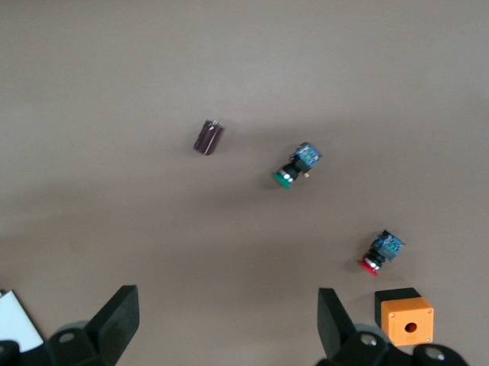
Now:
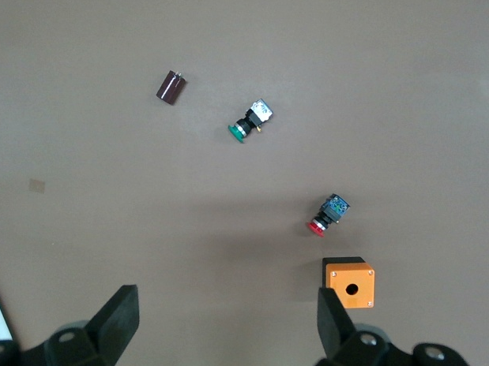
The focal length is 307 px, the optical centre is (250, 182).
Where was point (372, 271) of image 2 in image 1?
[431, 309]
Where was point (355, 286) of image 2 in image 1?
[414, 325]
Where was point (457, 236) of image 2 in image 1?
out of view
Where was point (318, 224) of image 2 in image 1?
[371, 264]
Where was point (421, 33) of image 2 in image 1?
[479, 54]
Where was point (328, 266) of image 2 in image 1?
[383, 303]
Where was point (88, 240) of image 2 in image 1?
hidden
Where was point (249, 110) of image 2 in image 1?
[295, 156]
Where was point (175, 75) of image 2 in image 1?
[213, 125]
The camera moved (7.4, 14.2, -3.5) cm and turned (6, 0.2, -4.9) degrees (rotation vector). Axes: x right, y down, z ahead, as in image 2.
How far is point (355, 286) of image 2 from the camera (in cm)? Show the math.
Match in image 1: (414, 325)
Lens distortion: small
Corrected for the turn = (414, 325) rotated by (-6, -0.2, 4.9) degrees = (407, 381)
Disparity in y = 381 - 286 = 95 px
Pixels from centre = 381 - 182 = 199 px
Depth = (focal length * move down - pixels from centre * move ahead) / disparity = (307 * 14.2 - 199 * (-3.5)) / 95 = (4359.4 - (-696.5)) / 95 = 5055.9 / 95 = 53.2 cm
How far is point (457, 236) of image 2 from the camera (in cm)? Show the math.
Match in image 1: out of view, so can't triangulate
Depth by eye: about 58.0 cm
